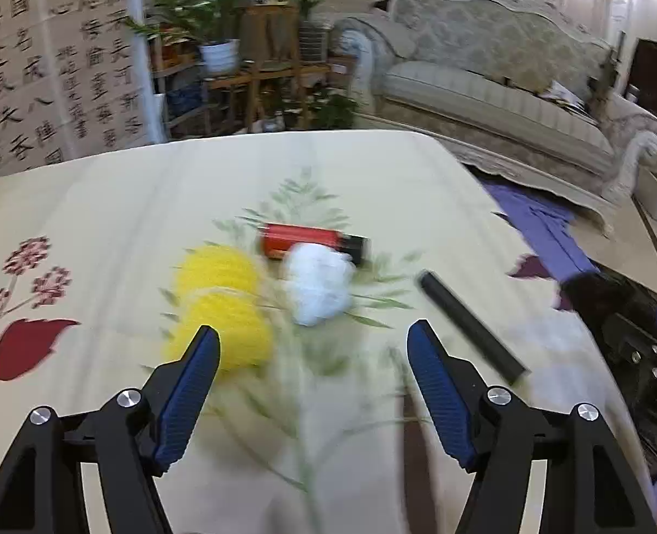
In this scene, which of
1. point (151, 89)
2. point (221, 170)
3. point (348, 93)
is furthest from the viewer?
point (348, 93)

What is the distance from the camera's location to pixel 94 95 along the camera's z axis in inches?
28.96

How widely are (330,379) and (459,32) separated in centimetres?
221.9

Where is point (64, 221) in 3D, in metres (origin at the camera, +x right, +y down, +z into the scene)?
(-0.253, -0.039, 0.245)

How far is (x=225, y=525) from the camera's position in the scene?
11.1 centimetres

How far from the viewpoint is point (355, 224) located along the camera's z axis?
262 millimetres

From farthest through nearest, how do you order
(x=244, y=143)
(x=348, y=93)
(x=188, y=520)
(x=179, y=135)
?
(x=348, y=93)
(x=179, y=135)
(x=244, y=143)
(x=188, y=520)

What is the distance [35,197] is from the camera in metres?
0.272

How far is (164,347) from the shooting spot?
0.174 m

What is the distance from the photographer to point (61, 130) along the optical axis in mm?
686

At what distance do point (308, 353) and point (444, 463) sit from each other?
0.096 m

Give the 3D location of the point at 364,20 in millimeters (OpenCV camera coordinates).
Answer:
(196, -1216, 1328)

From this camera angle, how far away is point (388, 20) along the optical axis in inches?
66.44

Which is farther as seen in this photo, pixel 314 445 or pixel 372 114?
pixel 372 114

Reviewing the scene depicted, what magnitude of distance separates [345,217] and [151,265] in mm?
156

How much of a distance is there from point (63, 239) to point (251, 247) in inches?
7.11

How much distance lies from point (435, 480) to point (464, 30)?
226.1cm

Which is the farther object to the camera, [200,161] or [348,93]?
[348,93]

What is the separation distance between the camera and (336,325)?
195 millimetres

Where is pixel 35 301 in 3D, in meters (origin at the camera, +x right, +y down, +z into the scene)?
(-0.221, 0.031, 0.179)

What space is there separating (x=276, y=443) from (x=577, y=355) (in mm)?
199

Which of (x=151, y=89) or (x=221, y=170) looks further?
(x=151, y=89)

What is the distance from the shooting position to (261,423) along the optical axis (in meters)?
0.150
